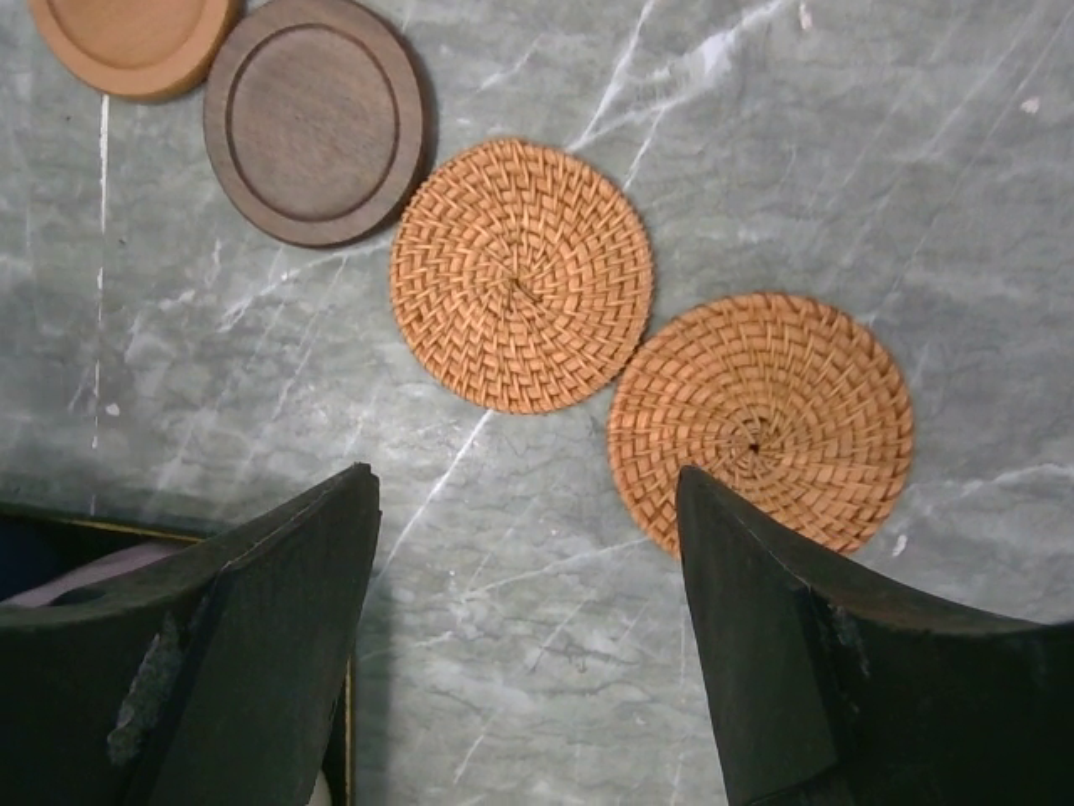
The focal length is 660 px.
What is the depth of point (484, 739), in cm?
28.8
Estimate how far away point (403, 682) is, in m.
0.290
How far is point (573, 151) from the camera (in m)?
0.234
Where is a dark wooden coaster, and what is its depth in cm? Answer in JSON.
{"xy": [314, 113], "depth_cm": 24.1}
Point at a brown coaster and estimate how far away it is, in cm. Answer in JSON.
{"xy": [766, 390], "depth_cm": 23.4}
